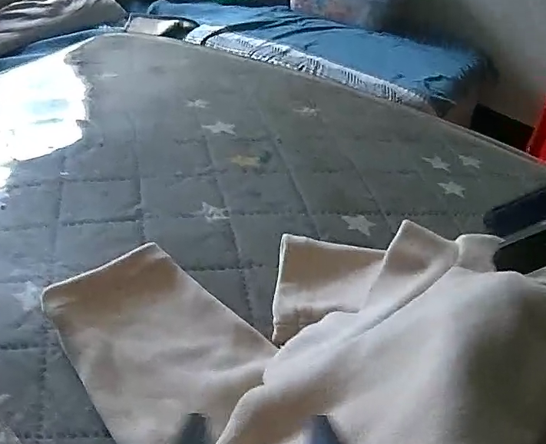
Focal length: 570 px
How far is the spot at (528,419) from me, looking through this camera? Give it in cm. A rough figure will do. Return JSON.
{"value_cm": 18}

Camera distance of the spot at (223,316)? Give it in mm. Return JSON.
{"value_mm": 282}

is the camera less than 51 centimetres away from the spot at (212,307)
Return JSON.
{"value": true}

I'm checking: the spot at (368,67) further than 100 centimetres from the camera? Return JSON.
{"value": true}

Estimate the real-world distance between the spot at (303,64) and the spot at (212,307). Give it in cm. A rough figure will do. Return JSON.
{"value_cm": 144}

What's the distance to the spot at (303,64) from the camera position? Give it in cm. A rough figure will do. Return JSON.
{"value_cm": 163}

